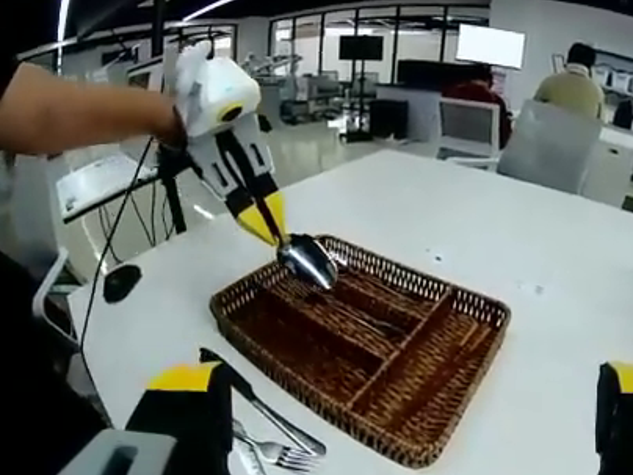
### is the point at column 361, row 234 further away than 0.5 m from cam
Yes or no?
yes

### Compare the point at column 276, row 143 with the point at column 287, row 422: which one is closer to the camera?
point at column 287, row 422

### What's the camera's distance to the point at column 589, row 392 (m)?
0.297

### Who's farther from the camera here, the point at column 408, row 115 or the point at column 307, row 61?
point at column 307, row 61

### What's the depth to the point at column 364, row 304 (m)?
0.479

